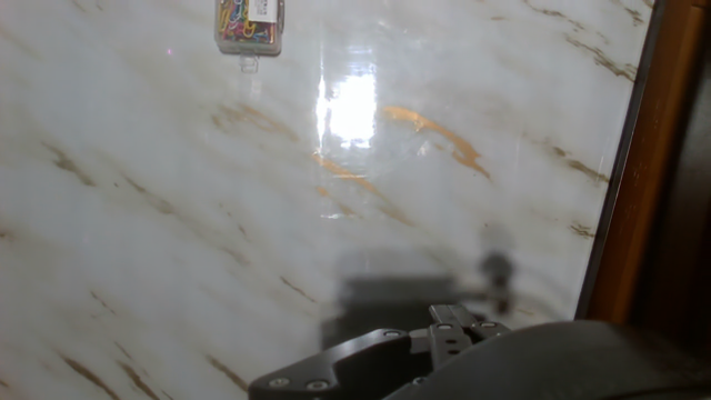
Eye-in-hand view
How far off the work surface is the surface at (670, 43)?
1.5 cm
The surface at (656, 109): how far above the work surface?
1.6 cm
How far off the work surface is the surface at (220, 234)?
0.0 cm
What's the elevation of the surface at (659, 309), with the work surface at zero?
2.0 cm
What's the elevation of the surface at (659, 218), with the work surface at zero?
1.8 cm
